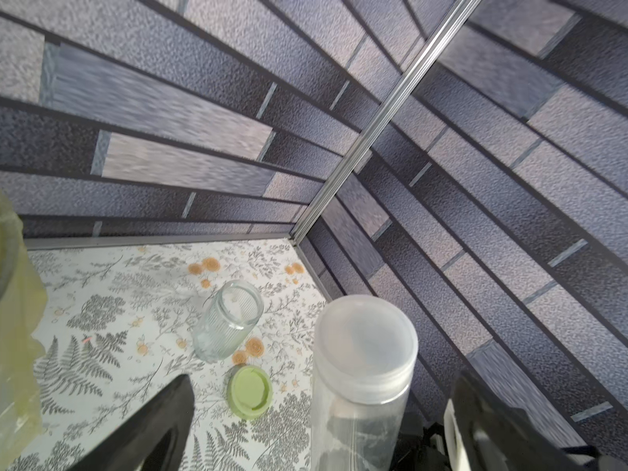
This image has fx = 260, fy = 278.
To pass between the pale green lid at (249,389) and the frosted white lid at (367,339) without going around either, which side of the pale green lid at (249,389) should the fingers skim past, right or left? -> right
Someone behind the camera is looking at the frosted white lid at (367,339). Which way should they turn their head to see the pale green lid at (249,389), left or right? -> left
